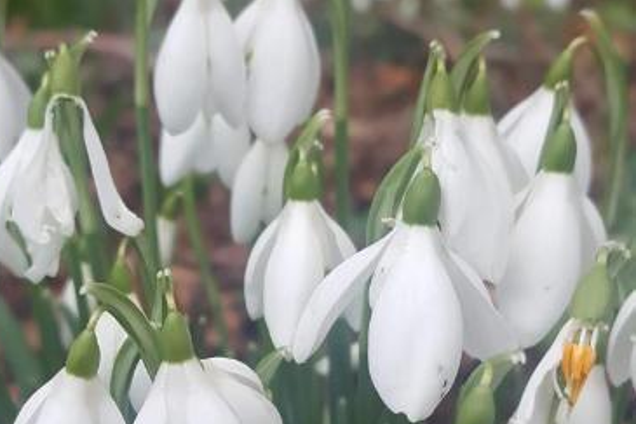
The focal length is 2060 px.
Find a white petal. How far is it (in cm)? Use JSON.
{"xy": [415, 328], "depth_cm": 22.1}
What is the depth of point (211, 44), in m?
0.261
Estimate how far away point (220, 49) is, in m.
0.261
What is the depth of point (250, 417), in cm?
22.9
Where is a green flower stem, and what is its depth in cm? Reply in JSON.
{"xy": [204, 264], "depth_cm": 30.9}
